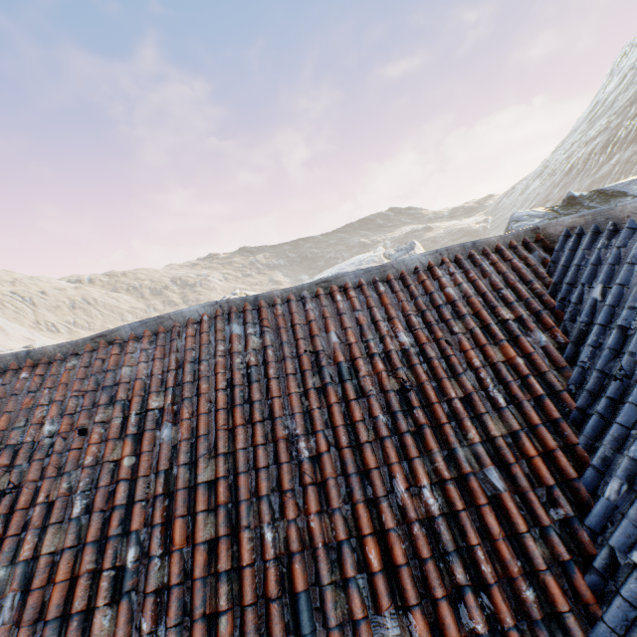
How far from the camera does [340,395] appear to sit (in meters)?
3.21

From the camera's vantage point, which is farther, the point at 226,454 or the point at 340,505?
the point at 226,454

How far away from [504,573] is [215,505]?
7.36ft

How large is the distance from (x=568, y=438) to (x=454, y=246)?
2.48 m

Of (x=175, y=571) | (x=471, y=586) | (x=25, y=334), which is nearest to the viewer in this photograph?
(x=471, y=586)

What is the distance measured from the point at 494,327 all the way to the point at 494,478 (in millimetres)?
1525

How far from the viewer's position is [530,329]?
336cm

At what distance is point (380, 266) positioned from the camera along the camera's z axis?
4.14 meters

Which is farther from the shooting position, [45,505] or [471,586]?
[45,505]

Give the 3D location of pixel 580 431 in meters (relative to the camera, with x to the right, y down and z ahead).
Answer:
(2.23, 0.96, 2.71)

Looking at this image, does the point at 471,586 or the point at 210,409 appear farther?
the point at 210,409

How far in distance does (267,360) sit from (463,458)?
6.86 feet

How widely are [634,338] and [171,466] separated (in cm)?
413

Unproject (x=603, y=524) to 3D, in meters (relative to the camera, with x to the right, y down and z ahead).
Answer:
(2.00, 1.44, 2.24)

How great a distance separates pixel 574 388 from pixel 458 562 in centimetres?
185

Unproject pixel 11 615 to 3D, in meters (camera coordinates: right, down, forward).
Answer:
(-2.33, 2.26, 2.42)

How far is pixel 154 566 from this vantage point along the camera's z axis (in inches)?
97.5

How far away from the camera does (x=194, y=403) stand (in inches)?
132

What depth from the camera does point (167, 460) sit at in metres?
2.99

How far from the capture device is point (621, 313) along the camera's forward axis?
2811 mm

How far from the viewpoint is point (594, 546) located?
223 centimetres

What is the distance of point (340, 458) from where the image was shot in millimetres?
2818

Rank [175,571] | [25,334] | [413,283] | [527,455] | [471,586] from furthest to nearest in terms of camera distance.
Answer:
[25,334] → [413,283] → [527,455] → [175,571] → [471,586]
